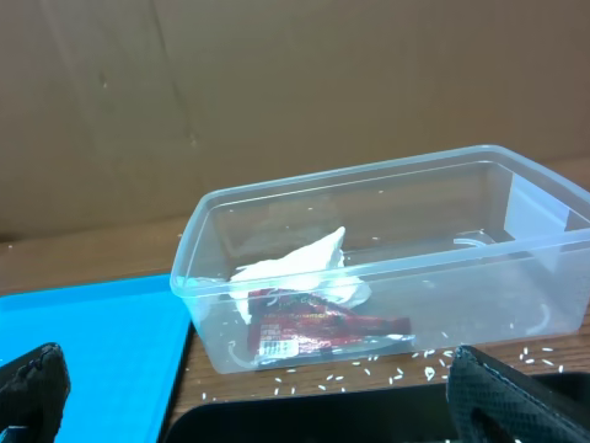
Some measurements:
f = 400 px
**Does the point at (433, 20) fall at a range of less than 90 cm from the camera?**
yes

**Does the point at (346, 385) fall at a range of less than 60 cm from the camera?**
yes

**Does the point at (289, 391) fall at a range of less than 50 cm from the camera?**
yes

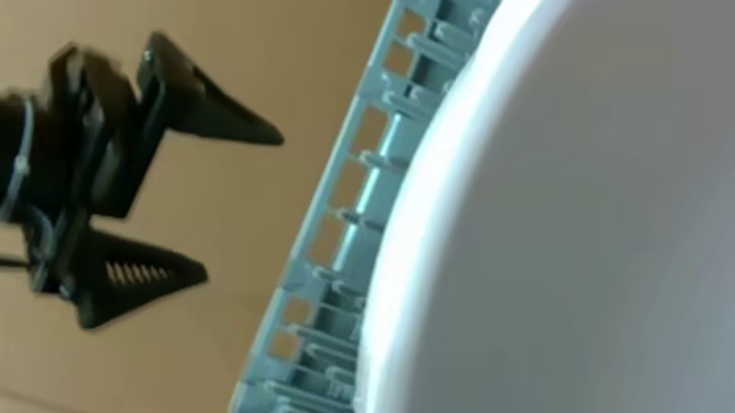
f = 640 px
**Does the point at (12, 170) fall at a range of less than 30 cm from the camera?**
yes

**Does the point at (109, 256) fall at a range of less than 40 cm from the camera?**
yes

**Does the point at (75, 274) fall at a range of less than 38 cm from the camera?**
yes

